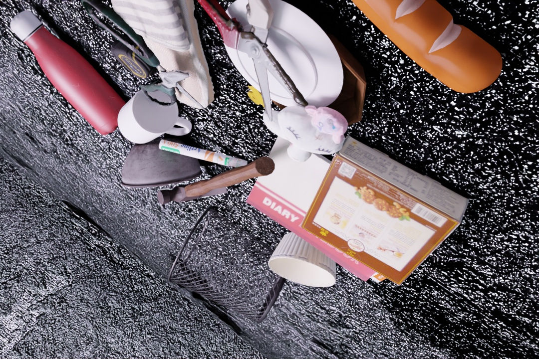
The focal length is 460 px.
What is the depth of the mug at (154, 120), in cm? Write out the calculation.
Edge pixels: (117, 122), (191, 122)
Actual span ~ 11.9 cm
Span in pixels = 191 - 117 = 74 px
Distance from the camera = focal length * actual span / span in pixels = 460 * 11.9 / 74 = 74.0 cm
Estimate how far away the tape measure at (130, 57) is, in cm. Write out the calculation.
Edge pixels: (110, 46), (149, 75)
Actual span ~ 6.8 cm
Span in pixels = sqrt((149 - 110)**2 + (75 - 46)**2) = 49 px
Distance from the camera = focal length * actual span / span in pixels = 460 * 6.8 / 49 = 63.8 cm
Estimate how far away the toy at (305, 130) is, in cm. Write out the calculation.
Edge pixels: (264, 122), (347, 123)
Actual span ~ 8.7 cm
Span in pixels = sqrt((347 - 264)**2 + (123 - 122)**2) = 83 px
Distance from the camera = focal length * actual span / span in pixels = 460 * 8.7 / 83 = 48.2 cm
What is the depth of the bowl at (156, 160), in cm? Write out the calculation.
Edge pixels: (121, 176), (199, 163)
Actual span ~ 14.0 cm
Span in pixels = sqrt((199 - 121)**2 + (176 - 163)**2) = 79 px
Distance from the camera = focal length * actual span / span in pixels = 460 * 14.0 / 79 = 81.5 cm
